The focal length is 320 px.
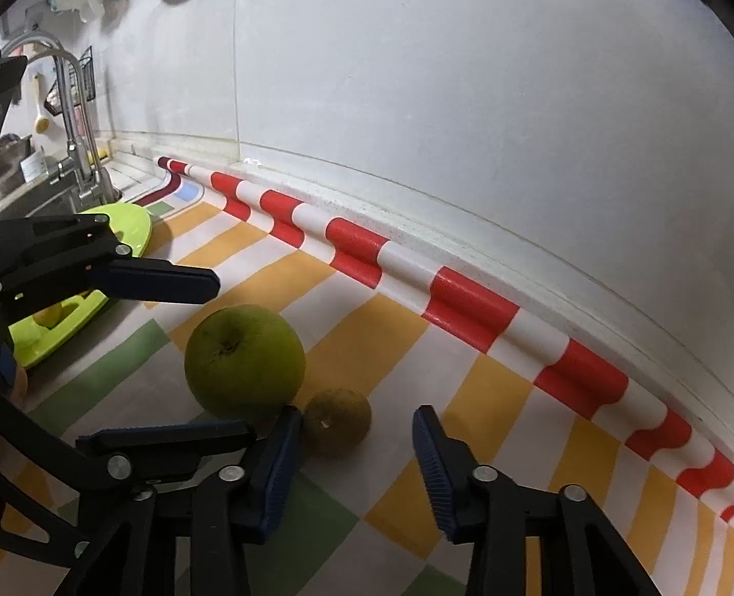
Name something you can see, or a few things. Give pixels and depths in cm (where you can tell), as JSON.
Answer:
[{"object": "green plate", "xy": [132, 227], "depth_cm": 21.3}, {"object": "tap", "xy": [75, 119]}, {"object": "apple", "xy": [245, 360], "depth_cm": 10.1}]

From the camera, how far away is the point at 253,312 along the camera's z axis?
11.6 centimetres

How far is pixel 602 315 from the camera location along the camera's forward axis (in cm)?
13.2

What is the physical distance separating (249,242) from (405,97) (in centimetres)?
15.1

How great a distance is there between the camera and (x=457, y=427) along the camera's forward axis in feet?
0.439

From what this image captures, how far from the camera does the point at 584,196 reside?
115 mm

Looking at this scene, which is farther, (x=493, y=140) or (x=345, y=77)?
(x=345, y=77)

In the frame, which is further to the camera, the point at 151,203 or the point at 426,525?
the point at 151,203

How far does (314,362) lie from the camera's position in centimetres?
15.4

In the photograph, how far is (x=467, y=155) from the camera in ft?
0.466

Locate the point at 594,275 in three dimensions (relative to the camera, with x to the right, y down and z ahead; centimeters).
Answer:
(11.4, -1.4, 12.9)

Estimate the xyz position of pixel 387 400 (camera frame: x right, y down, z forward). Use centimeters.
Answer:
(1.0, 4.8, 14.2)

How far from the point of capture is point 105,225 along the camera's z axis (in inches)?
4.22

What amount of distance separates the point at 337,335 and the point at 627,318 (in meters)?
0.158

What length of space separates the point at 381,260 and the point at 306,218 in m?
0.057

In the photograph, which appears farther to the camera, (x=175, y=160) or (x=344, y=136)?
(x=175, y=160)

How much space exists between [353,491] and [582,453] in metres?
0.120

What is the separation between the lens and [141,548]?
0.037 metres
